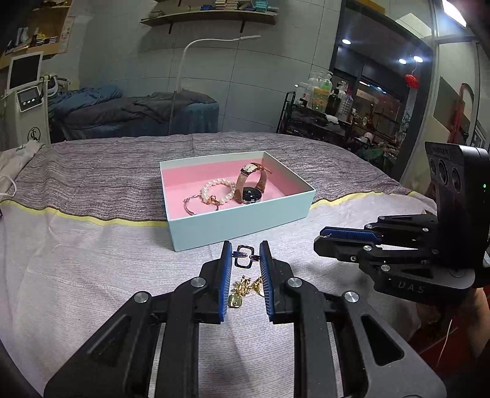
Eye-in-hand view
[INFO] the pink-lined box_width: 8.4 inches
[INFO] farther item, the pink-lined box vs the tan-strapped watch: the tan-strapped watch
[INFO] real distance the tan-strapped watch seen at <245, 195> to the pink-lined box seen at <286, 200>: 3.2 inches
